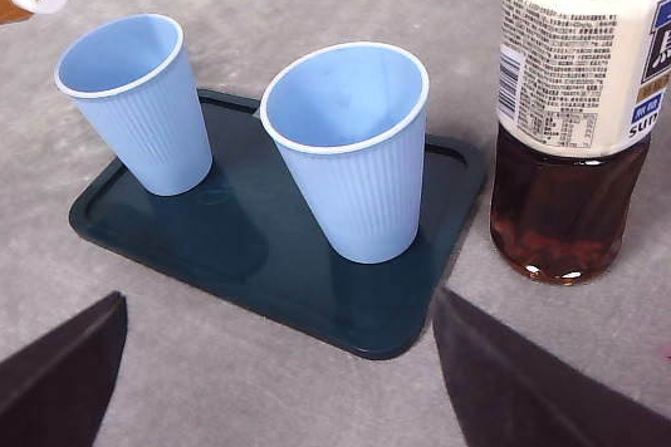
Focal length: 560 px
Hooking the dark bottle at pixel (586, 49) and towing it leftward across the picture would take it which way, toward the centre or away from the centre?
[A] away from the centre
[B] toward the centre
Answer: [B]
To make space for a caption beside the blue cup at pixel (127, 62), away from the dark bottle at pixel (586, 49), should the image be padded on the left or right edge?
[A] left
[B] right
Answer: [A]
Is the blue cup most distant from the left or right edge of the photo?
[A] left
[B] right
Answer: [B]
